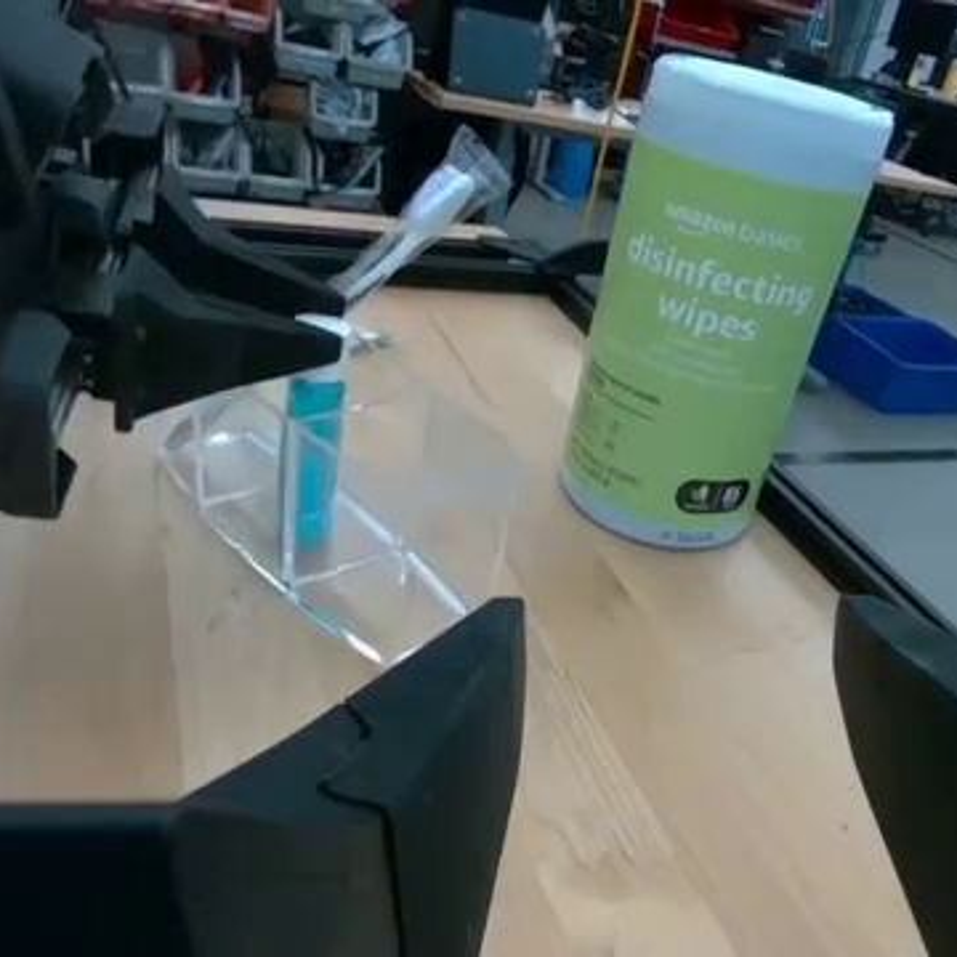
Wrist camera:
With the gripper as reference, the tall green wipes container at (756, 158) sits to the right.
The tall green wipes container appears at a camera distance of 0.331 meters.
